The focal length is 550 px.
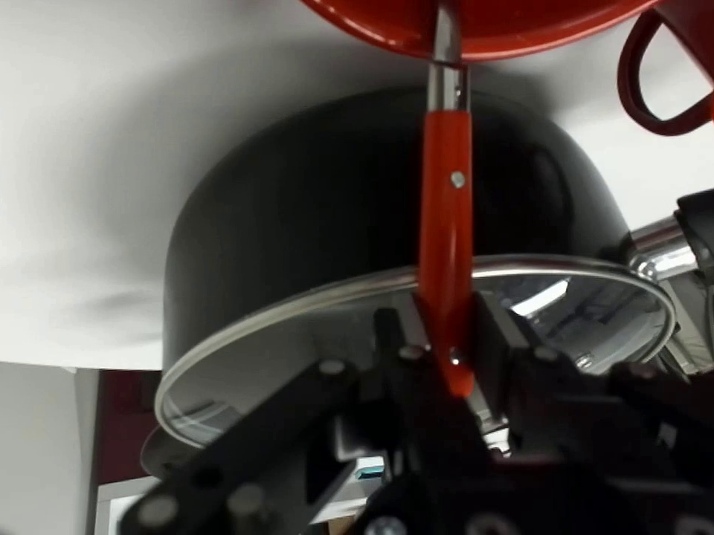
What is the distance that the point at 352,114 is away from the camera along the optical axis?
224mm

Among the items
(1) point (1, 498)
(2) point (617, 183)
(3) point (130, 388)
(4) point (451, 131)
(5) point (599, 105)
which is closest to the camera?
(4) point (451, 131)

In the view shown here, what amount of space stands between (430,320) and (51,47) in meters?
0.172

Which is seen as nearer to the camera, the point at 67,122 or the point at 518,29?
the point at 518,29

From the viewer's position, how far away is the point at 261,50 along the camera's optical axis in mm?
218

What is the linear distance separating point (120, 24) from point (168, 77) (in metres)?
0.027

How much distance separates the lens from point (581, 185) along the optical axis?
23.0 centimetres

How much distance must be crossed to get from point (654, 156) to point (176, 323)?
279 millimetres

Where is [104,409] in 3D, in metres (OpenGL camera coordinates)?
(-0.475, -0.268, -1.016)

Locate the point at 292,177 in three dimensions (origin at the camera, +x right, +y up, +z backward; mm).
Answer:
(-25, 35, -210)

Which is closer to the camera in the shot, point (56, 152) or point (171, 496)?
point (171, 496)

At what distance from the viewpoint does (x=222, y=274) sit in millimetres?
206

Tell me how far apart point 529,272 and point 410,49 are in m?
0.082

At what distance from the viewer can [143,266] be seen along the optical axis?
332 mm

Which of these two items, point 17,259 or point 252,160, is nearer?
point 252,160

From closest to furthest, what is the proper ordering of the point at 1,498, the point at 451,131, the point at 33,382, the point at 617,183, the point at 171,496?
the point at 171,496 < the point at 451,131 < the point at 617,183 < the point at 1,498 < the point at 33,382

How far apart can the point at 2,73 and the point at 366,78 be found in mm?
143

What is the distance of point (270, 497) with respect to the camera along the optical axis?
0.087 metres

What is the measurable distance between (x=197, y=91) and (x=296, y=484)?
183mm

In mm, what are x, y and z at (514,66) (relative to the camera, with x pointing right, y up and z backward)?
(70, 90, -247)

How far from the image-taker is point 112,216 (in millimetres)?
288

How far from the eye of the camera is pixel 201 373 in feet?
0.738

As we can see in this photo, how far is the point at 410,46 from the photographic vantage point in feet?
0.542
